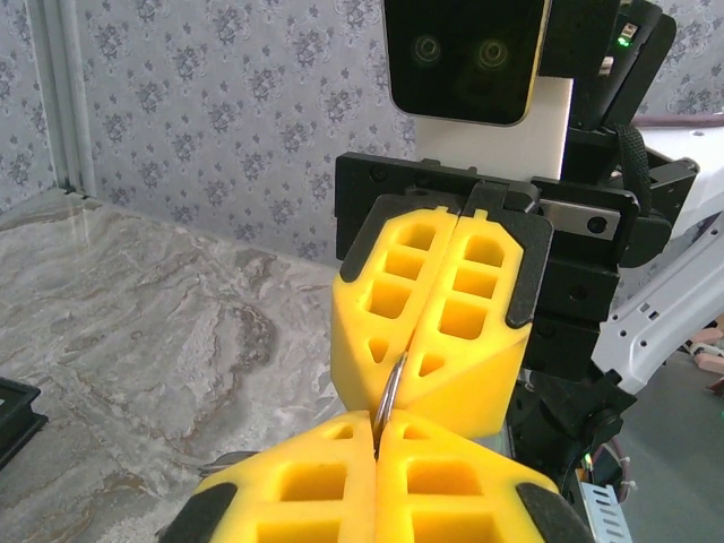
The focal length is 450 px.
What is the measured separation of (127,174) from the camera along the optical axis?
2.491 feet

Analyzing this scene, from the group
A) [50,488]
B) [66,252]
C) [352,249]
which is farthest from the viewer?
[66,252]

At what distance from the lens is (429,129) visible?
0.150 m

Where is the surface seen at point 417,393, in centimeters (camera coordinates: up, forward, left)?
(-2.5, 9.3, -1.1)

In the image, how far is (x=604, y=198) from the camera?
14.2 cm

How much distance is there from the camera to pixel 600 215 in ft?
0.465

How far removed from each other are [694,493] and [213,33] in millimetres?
850

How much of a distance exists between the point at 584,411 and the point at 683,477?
234 mm

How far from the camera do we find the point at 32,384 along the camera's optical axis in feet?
1.396

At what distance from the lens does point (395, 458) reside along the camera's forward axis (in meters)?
0.070

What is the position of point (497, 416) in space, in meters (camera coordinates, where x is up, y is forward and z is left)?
(-0.035, 0.108, -0.032)

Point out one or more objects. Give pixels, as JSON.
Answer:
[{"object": "keyring", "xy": [390, 398]}]

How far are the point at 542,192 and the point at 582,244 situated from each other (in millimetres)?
22

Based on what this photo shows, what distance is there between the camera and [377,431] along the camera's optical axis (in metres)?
0.080

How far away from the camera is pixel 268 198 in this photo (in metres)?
0.746

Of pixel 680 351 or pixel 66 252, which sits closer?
pixel 66 252

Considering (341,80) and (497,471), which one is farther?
(341,80)

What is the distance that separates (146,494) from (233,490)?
384 mm
